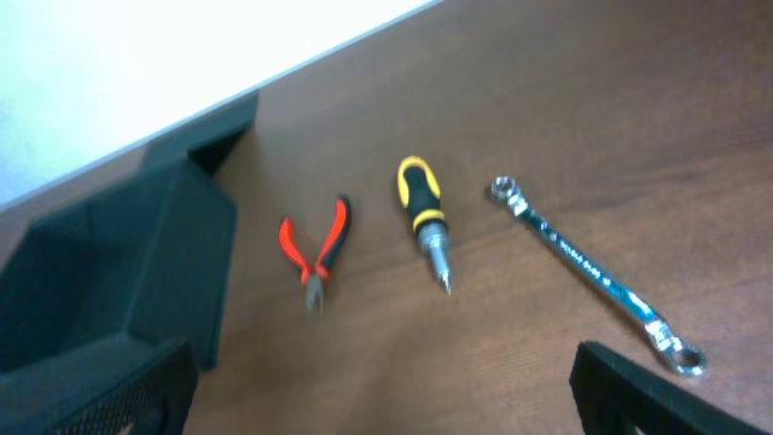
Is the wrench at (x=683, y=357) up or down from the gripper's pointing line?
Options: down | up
down
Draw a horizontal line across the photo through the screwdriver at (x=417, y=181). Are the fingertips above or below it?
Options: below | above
below
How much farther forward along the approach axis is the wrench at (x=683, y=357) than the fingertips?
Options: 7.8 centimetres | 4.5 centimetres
7.8 centimetres
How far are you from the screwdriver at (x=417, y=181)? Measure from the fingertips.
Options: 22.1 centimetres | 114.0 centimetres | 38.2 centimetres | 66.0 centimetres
22.1 centimetres
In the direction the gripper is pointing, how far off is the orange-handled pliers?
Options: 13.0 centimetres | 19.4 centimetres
19.4 centimetres
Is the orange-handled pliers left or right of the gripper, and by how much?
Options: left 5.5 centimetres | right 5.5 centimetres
left 5.5 centimetres
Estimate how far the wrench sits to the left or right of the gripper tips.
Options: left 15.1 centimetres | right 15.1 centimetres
right 15.1 centimetres
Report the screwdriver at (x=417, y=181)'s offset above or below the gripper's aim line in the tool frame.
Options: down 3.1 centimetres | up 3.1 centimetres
down 3.1 centimetres
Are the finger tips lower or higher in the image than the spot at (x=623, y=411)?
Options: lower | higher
higher
